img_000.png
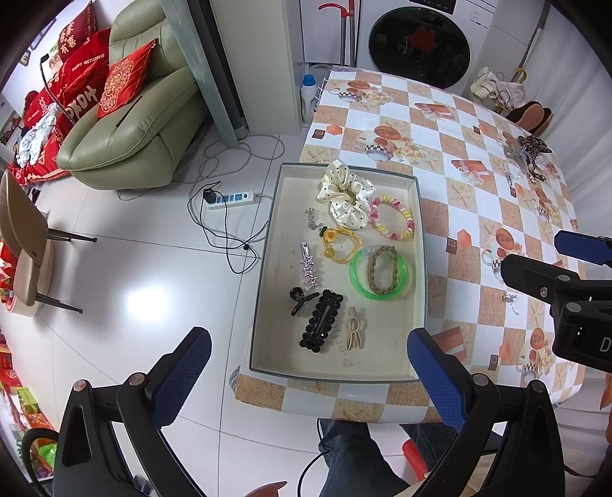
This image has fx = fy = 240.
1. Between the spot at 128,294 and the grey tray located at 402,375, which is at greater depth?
spot at 128,294
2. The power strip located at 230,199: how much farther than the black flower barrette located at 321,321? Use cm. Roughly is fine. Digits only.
69
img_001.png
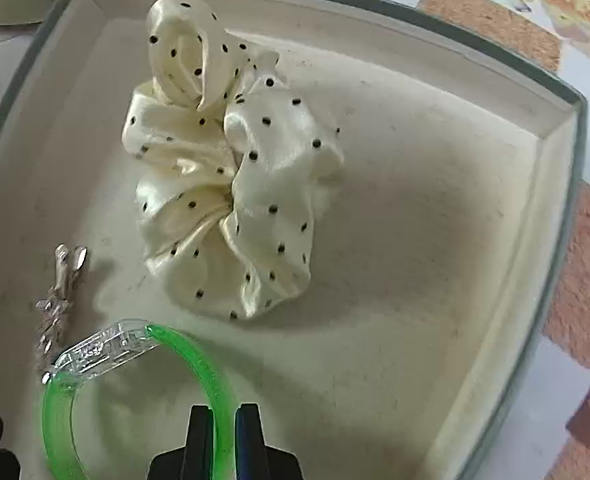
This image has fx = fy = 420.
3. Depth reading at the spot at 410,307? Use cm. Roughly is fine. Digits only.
14
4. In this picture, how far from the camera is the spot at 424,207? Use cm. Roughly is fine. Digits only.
14
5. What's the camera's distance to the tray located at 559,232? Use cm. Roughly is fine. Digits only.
11
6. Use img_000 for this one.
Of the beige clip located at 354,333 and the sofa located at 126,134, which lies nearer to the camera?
beige clip
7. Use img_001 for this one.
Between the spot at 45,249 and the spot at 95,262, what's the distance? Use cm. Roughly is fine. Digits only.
3
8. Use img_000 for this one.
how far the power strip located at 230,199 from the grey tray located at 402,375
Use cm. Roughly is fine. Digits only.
95
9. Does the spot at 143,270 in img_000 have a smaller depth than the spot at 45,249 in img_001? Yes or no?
no
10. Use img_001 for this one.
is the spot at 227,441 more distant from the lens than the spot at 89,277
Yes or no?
no
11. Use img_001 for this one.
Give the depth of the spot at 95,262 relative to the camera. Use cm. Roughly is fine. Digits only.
15
